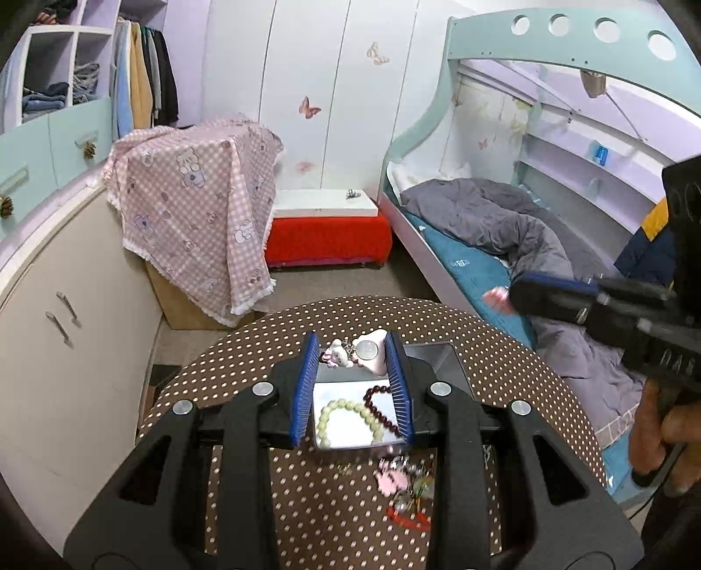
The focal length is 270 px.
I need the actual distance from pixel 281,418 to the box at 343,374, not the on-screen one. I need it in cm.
About 21.0 centimeters

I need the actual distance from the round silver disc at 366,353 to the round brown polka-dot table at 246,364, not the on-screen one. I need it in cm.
About 21.2 centimeters

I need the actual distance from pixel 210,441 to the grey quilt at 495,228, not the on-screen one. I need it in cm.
About 125.2 centimeters

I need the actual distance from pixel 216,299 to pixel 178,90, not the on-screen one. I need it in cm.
About 108.0 centimeters

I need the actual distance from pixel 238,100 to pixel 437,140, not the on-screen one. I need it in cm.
About 122.5 centimeters

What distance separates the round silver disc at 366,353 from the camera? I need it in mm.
About 122 millimeters

